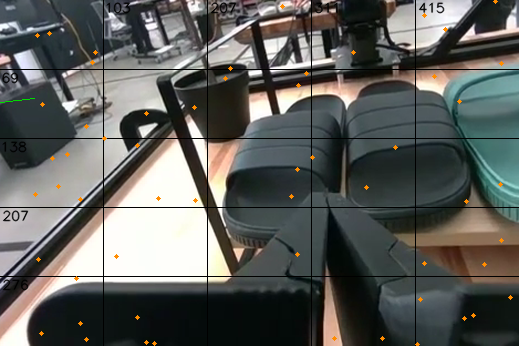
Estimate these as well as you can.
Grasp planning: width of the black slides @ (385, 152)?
8.7 centimetres
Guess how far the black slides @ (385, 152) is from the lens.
28.2 centimetres
